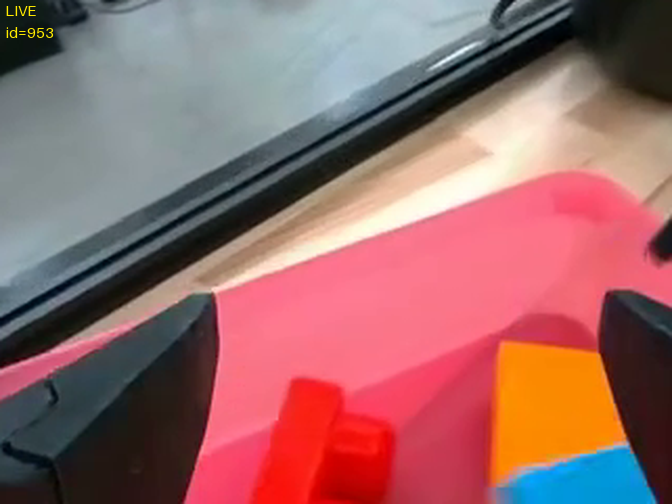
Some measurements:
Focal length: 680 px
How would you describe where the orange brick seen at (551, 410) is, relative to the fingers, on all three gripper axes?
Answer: 5.3 centimetres right, then 8.0 centimetres down, then 8.2 centimetres forward.
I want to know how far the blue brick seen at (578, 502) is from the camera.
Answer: ~15.8 centimetres.
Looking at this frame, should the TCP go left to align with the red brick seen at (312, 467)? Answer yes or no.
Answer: Yes.
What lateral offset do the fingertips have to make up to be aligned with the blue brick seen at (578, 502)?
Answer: 4.3 centimetres right.
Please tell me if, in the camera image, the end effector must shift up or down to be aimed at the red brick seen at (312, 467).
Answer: Down.
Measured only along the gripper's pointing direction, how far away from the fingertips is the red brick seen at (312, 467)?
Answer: ~7.3 centimetres.
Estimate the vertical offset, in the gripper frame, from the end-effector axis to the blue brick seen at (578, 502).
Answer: 6.5 centimetres down.
